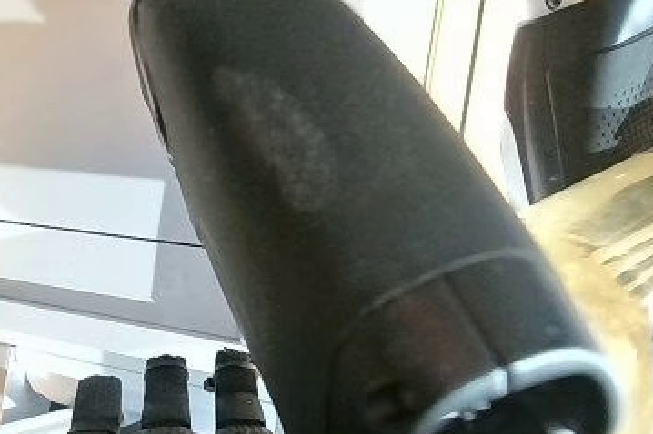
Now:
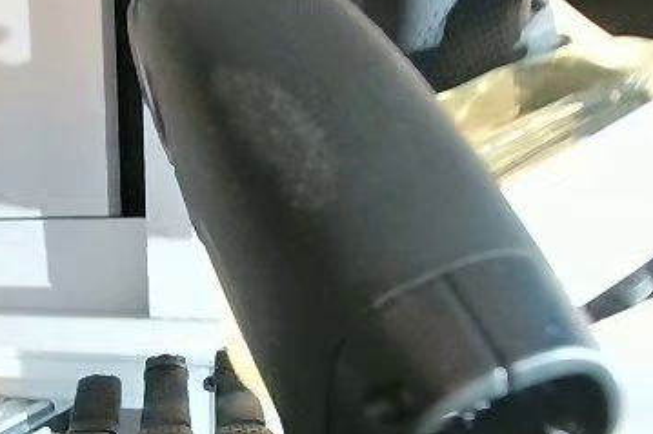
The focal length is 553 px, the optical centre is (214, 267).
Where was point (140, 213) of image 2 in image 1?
hidden
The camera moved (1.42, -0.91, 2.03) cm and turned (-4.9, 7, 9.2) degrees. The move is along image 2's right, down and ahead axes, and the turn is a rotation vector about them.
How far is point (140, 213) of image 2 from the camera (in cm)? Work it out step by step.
Match in image 1: hidden, so can't triangulate
Estimated depth ≈ 27.9 cm
